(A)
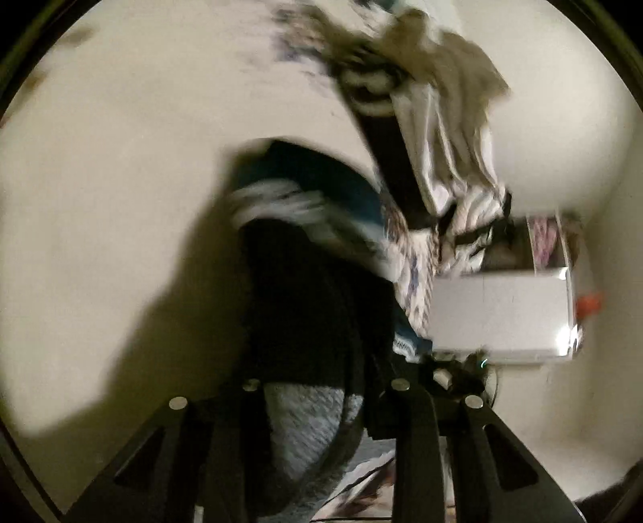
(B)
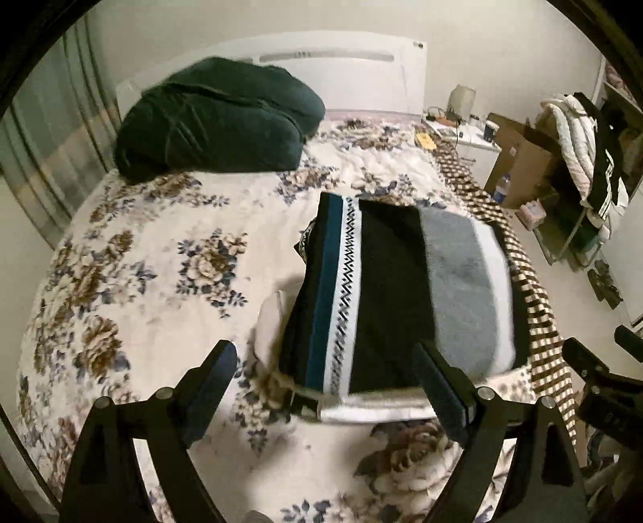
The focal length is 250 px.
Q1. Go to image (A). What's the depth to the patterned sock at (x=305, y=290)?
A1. 107 mm

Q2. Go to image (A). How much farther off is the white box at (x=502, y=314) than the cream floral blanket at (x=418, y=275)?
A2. 1618 mm

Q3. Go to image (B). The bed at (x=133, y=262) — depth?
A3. 522 mm

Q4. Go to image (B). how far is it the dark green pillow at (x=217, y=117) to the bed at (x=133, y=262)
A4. 549 mm

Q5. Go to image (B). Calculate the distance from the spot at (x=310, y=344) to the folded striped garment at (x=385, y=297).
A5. 93 mm

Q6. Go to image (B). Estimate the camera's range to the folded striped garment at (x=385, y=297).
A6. 256 mm

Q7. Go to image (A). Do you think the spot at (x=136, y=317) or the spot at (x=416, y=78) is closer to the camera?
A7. the spot at (x=136, y=317)

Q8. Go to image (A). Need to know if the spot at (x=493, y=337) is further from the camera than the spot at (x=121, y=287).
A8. yes

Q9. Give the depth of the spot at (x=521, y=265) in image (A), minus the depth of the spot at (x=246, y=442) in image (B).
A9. 1854 mm

